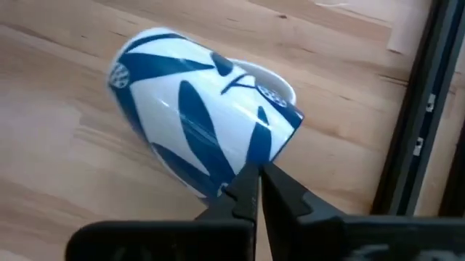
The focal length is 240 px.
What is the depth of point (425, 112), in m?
0.191
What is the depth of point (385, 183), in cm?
19.7
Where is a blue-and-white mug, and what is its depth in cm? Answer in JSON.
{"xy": [215, 122], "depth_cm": 12.0}
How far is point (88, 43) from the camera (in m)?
0.209
